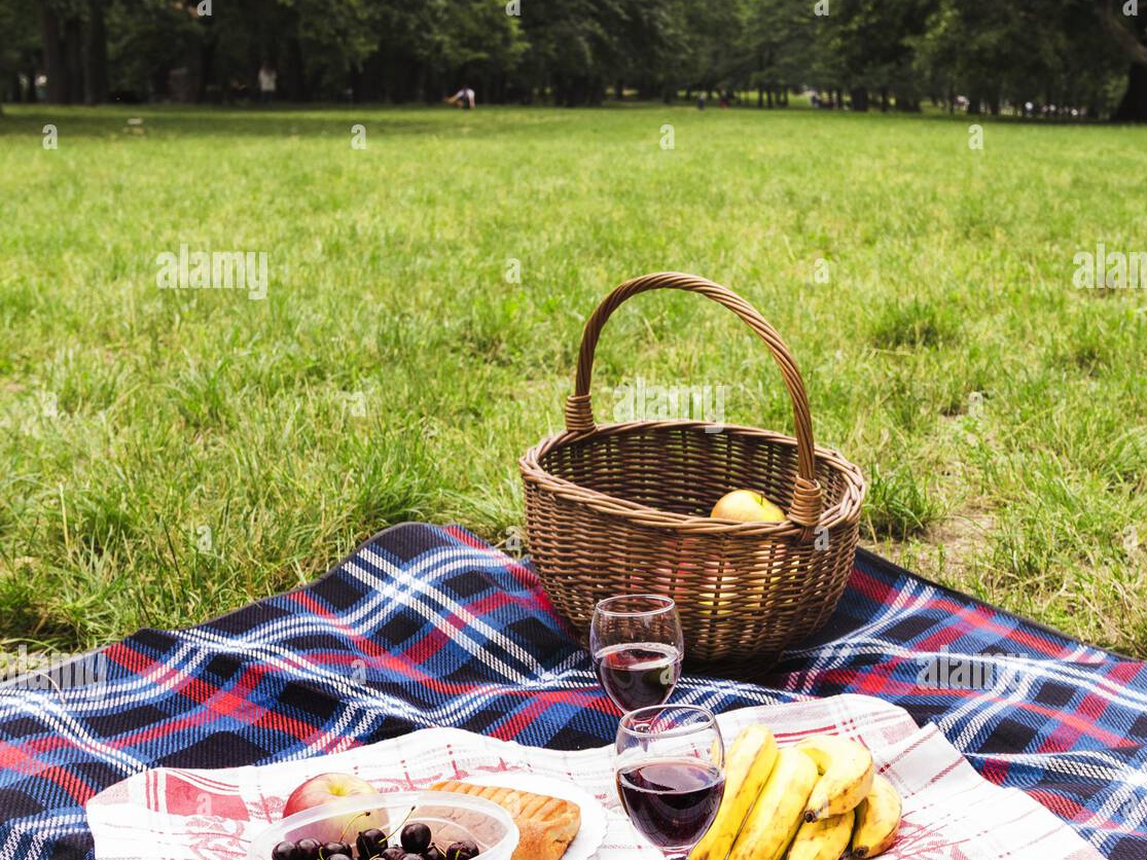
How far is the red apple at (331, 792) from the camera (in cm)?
256.1
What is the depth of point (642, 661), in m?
2.459
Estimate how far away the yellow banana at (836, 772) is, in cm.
253.3
